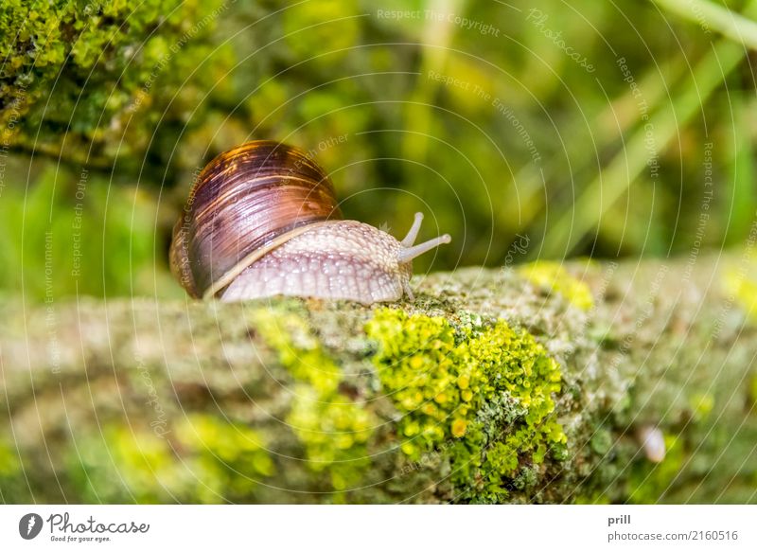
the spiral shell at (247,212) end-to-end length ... 4 cm
